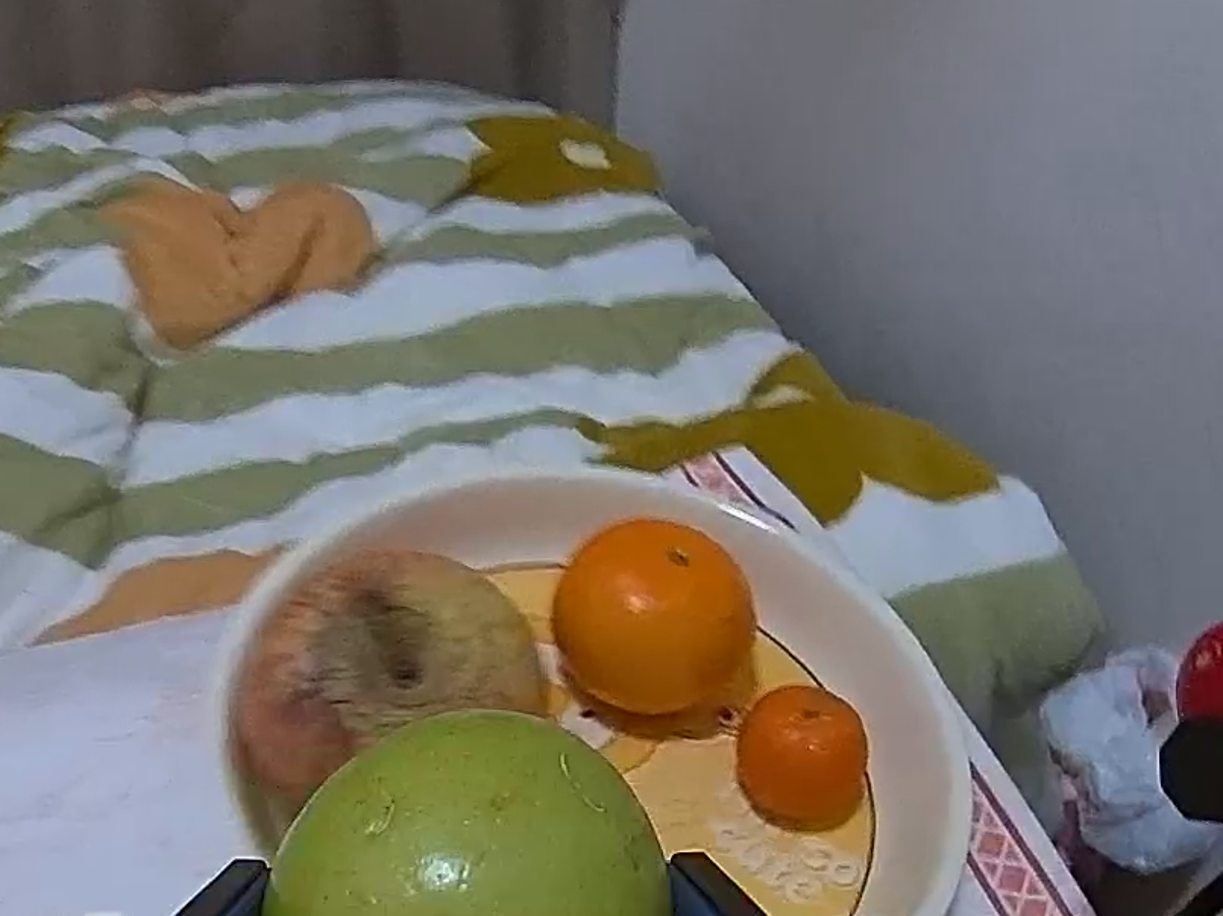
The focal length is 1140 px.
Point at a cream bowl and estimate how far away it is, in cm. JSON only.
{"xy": [920, 769], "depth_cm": 29.2}
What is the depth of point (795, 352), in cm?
72.5
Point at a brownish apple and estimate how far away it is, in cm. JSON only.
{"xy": [383, 655], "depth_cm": 25.4}
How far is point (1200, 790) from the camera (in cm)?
16.0
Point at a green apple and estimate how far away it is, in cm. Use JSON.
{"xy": [468, 910], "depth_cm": 12.1}
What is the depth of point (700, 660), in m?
0.302
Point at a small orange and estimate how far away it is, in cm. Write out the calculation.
Location: (801, 759)
Opposite edges: (801, 686), (801, 833)
Span in the image = 833 - 686 = 147 px
True span ≈ 4.0 cm
Distance from the camera = focal length × true span / span in the image = 1140 × 4.0 / 147 = 31.0 cm
